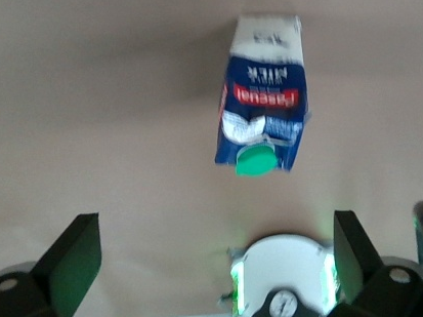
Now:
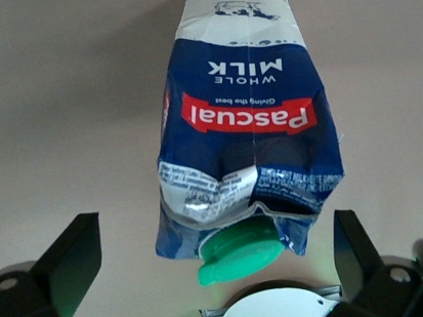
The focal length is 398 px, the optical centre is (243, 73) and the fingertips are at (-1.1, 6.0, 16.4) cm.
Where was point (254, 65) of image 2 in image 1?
[271, 70]
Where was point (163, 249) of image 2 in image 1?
[219, 158]
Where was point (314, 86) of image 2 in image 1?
[302, 85]
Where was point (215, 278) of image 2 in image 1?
[244, 171]
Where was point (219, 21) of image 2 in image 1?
[256, 43]
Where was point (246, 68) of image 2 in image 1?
[267, 72]
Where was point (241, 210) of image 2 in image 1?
[257, 136]
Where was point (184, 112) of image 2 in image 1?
[234, 91]
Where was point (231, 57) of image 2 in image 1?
[260, 65]
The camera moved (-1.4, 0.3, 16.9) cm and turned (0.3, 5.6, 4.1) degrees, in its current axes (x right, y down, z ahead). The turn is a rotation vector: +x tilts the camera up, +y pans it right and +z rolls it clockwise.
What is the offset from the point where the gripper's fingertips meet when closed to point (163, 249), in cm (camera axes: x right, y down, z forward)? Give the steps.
Same point in image 1: (219, 158)
Lens distortion: small
With the camera's turn undone = (219, 158) rotated by (-0.3, -5.6, -4.1) degrees = (186, 164)
Parallax in y = 164 - 249 = -85 px
Pixels from centre = 164 - 73 = 91 px
Depth = (focal length · move down - pixels from centre · move ahead) / parallax = (398 · 0.3 - 91 · 16.9) / (-85) = (119.4 - 1537.9) / (-85) = -1418.5 / (-85) = 16.7 cm
Right of the camera = (x - centre x) · depth / focal length = (163 - 243) · 16.7 / 398 = -3.4 cm
Down from the camera = (y - centre y) · depth / focal length = (249 - 73) · 16.7 / 398 = 7.4 cm
Offset = (right, down, depth) - fingertips = (-3.4, 7.4, 16.7) - (-1.1, 6.0, 16.4) = (-2.3, 1.4, 0.3) cm
If I closed now, would that point be between the fingertips? maybe
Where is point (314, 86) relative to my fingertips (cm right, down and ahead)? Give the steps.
Same point in image 1: (302, 85)
Lens distortion: small
With the camera's turn undone = (302, 85) rotated by (-0.3, -5.6, -4.1) degrees = (263, 84)
Parallax in x = 263 - 314 = -51 px
Pixels from centre = 263 - 243 = 20 px
Depth = (focal length · move right - pixels from centre · move ahead) / parallax = (398 · (-1.4) - 20 · 16.9) / (-51) = (-557.2 - 338) / (-51) = -895.2 / (-51) = 17.6 cm
Right of the camera = (x - centre x) · depth / focal length = (314 - 243) · 17.6 / 398 = 3.1 cm
Down from the camera = (y - centre y) · depth / focal length = (86 - 73) · 17.6 / 398 = 0.6 cm
Offset = (right, down, depth) - fingertips = (3.1, 0.6, 17.6) - (-1.1, 6.0, 16.4) = (4.2, -5.4, 1.2) cm
If I closed now, would that point be between the fingertips? no
